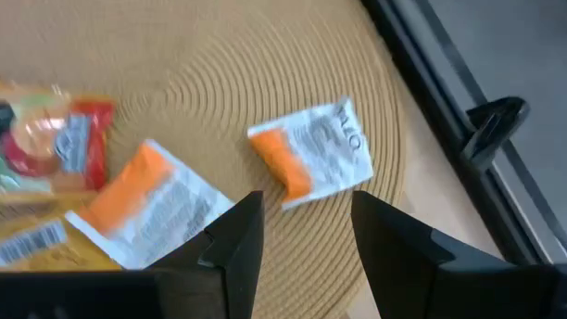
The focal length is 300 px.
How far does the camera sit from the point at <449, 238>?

Roughly 7.0 cm from the viewpoint.

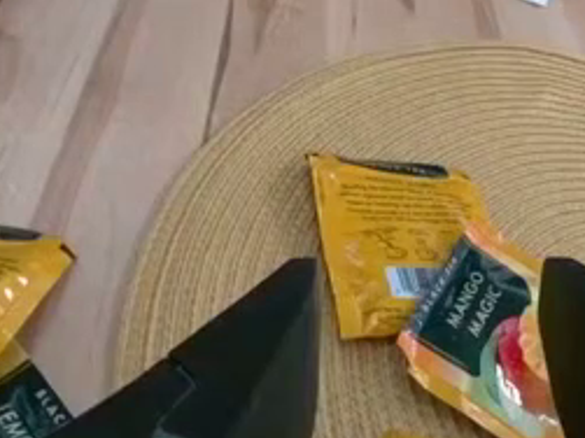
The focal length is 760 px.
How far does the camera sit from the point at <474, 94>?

Roughly 31.9 cm from the viewpoint.

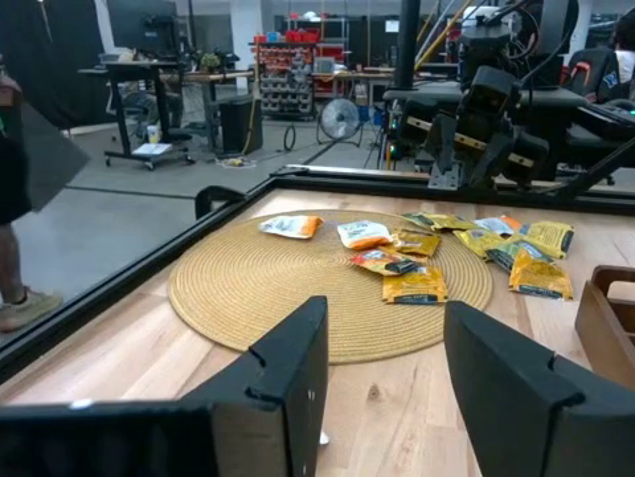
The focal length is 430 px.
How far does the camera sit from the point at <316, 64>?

Roughly 381.2 cm from the viewpoint.

